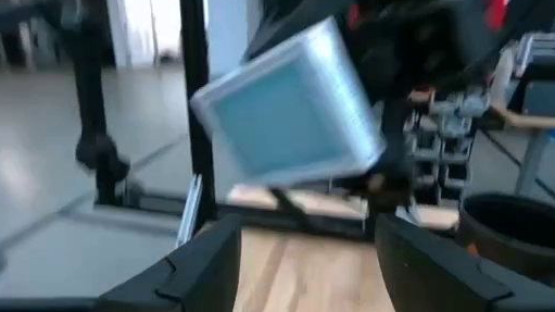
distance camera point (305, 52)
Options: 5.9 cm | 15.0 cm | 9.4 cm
15.0 cm
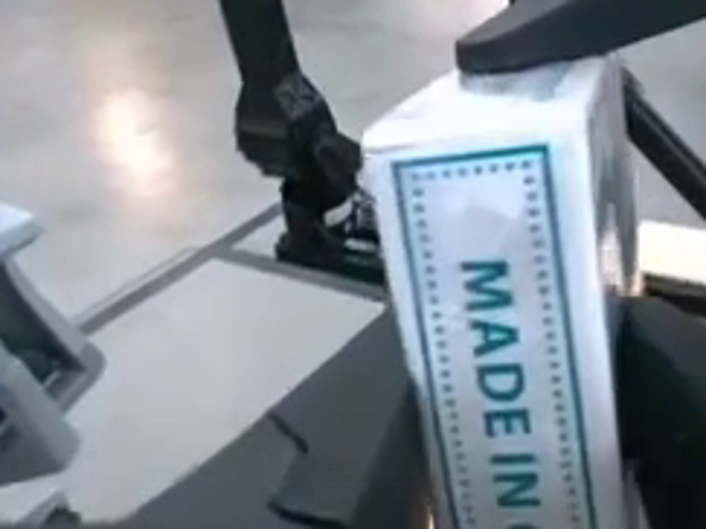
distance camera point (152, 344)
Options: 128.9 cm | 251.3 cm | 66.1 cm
251.3 cm
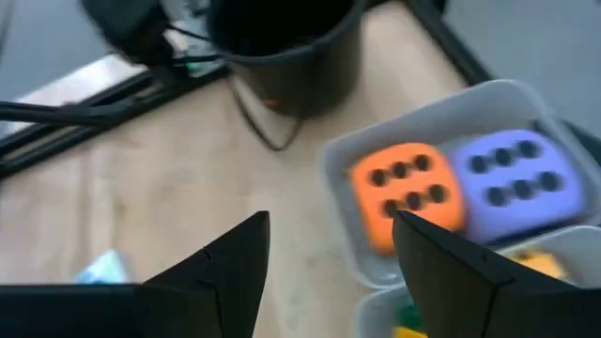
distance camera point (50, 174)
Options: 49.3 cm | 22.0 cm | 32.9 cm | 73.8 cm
49.3 cm
